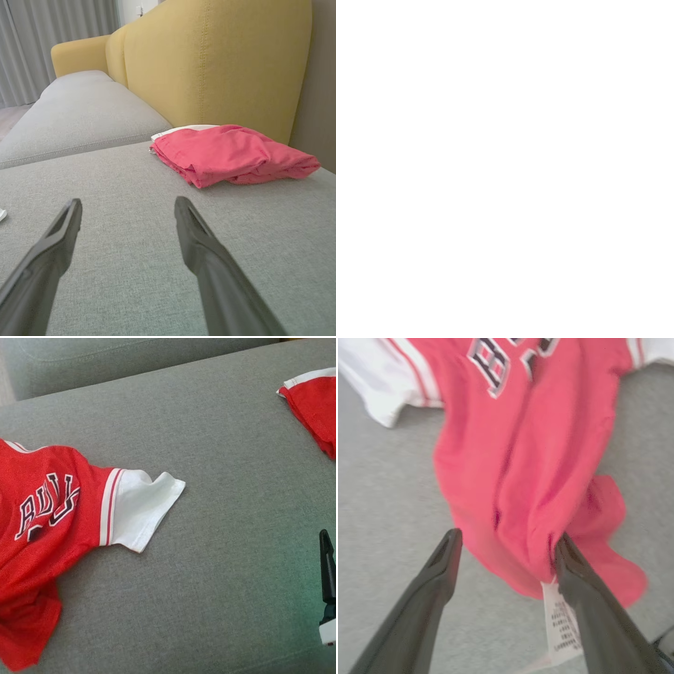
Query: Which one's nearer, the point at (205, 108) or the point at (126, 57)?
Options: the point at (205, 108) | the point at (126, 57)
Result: the point at (205, 108)
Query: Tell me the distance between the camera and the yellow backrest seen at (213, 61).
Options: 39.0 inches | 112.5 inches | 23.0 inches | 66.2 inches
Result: 23.0 inches
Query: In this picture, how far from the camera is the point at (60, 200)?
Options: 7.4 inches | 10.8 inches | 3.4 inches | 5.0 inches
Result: 10.8 inches
